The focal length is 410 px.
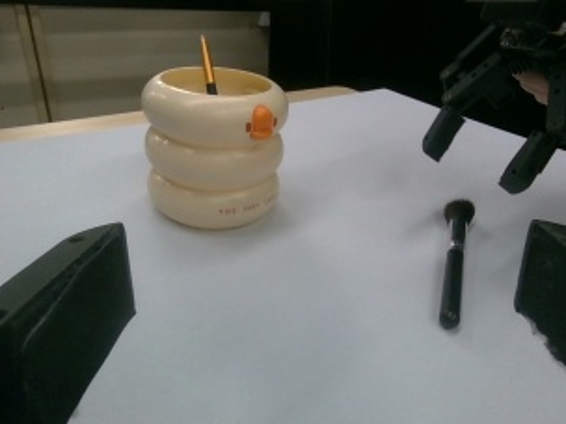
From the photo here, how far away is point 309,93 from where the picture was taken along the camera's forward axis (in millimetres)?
713

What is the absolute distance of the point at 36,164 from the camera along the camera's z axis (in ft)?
1.169

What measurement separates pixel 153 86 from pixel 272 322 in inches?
6.66

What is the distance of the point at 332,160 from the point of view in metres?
0.431

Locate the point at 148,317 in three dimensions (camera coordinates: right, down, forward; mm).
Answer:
(-75, 58, 224)

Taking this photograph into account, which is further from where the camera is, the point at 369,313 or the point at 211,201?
the point at 211,201

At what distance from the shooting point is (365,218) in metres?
0.338

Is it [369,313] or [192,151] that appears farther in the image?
[192,151]

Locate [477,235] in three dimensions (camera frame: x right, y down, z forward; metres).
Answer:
(0.161, 0.019, 0.333)

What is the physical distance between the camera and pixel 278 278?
263 mm

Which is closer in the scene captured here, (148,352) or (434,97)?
(148,352)

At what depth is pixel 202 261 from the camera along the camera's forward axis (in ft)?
0.883

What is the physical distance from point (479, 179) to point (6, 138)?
51.5 cm

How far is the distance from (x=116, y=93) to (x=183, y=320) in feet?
4.921

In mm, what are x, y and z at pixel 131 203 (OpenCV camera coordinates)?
(-120, -7, 318)

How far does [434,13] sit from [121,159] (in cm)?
106.0

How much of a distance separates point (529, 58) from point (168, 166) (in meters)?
0.255

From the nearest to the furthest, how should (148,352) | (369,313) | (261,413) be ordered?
(261,413) → (148,352) → (369,313)

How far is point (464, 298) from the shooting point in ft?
0.868

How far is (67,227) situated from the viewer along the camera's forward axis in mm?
284

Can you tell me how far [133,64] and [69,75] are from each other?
0.230 meters

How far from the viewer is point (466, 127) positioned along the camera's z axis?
0.571 meters

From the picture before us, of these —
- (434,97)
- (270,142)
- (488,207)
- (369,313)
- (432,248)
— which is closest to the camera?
(369,313)
